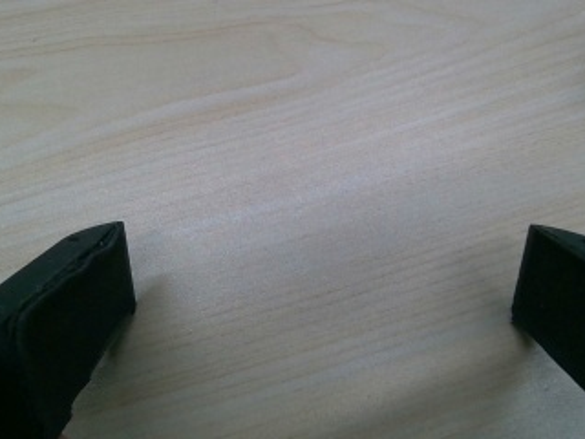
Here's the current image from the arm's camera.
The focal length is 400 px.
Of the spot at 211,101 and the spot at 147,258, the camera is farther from the spot at 211,101.
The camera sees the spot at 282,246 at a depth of 10.5 centimeters.
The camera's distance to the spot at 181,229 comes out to 10.7 centimeters.
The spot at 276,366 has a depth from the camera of 9.2 centimeters.
